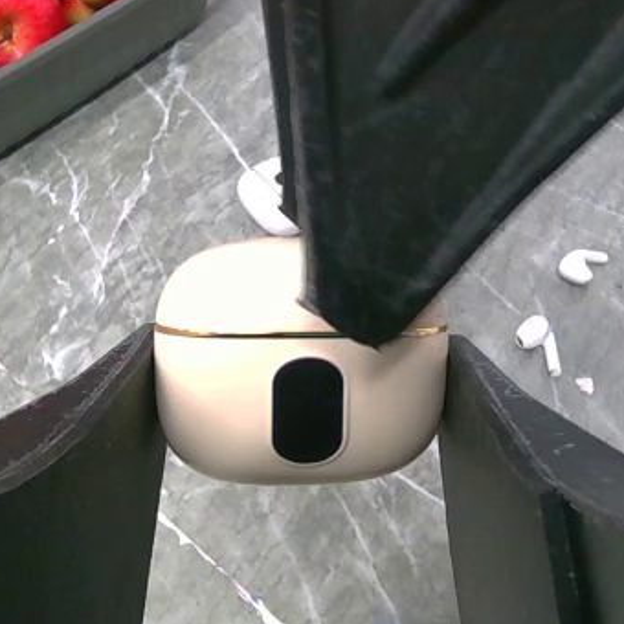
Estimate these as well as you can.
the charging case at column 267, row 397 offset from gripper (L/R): Left: 0.006 m.
